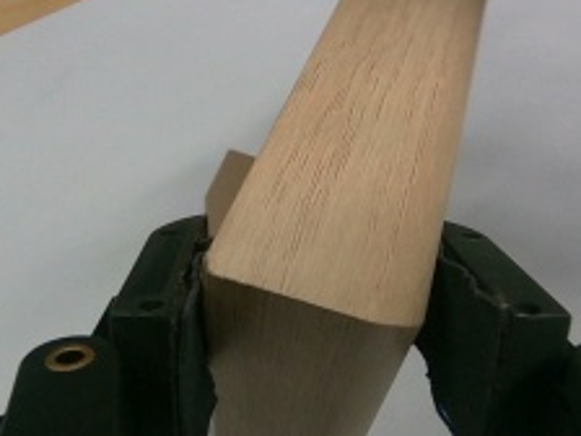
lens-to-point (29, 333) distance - 0.206 meters
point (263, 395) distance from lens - 0.088 meters
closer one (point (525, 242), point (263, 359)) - Point (263, 359)
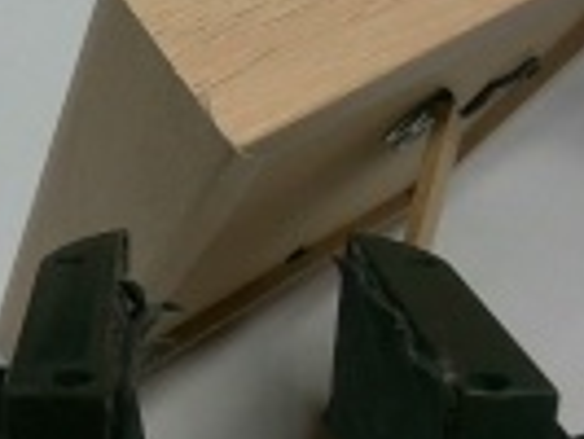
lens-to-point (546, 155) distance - 0.289 meters
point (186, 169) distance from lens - 0.105 meters
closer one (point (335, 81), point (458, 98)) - Point (335, 81)
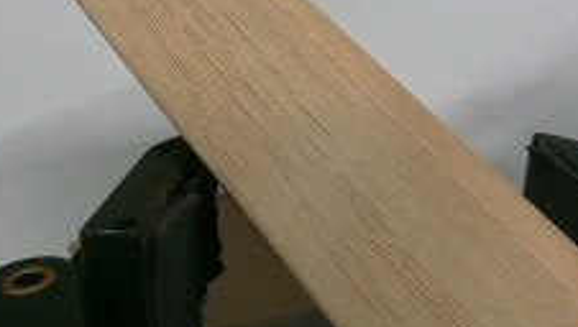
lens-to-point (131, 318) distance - 0.072 meters
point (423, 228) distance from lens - 0.066 meters
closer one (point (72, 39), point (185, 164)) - Point (185, 164)
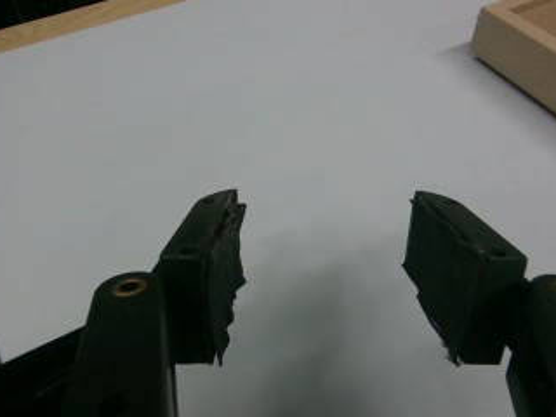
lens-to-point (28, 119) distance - 0.243 meters
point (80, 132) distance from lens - 0.228 meters
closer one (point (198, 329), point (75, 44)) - Point (198, 329)
